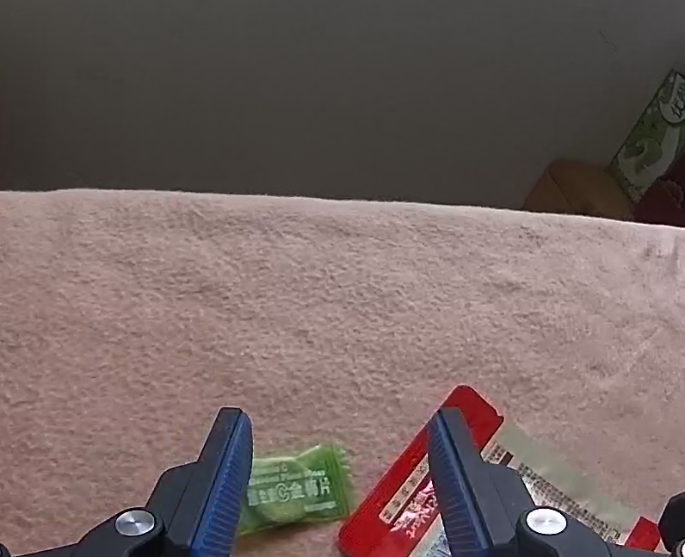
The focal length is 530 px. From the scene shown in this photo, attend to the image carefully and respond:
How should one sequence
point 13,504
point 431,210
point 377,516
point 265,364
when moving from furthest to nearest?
point 431,210
point 265,364
point 377,516
point 13,504

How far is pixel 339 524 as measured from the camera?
154 millimetres

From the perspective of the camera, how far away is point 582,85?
761 millimetres

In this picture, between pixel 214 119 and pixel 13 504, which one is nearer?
pixel 13 504

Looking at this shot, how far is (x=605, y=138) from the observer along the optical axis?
0.866m

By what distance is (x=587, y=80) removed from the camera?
0.755 m

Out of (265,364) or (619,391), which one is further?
(619,391)

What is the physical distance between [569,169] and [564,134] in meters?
0.078

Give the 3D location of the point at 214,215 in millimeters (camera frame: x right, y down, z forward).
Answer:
(-54, -27, 221)

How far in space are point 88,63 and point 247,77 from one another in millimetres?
210

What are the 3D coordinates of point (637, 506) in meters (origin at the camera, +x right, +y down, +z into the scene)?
(0.125, 0.096, 0.184)

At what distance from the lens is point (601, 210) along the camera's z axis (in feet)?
2.723

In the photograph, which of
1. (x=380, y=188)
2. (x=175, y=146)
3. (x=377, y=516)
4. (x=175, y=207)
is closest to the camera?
(x=377, y=516)

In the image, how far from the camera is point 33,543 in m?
0.120

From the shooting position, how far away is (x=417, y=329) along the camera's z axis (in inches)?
8.38

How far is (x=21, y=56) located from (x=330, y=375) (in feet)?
2.023

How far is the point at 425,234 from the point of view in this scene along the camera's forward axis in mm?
252

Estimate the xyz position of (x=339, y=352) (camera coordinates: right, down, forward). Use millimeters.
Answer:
(-1, 27, 195)

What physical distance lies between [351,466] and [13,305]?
134mm

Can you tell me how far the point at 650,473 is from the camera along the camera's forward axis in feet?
0.645

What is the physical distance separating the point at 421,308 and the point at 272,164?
0.594m

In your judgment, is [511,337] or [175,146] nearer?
[511,337]

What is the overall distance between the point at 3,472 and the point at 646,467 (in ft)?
0.821
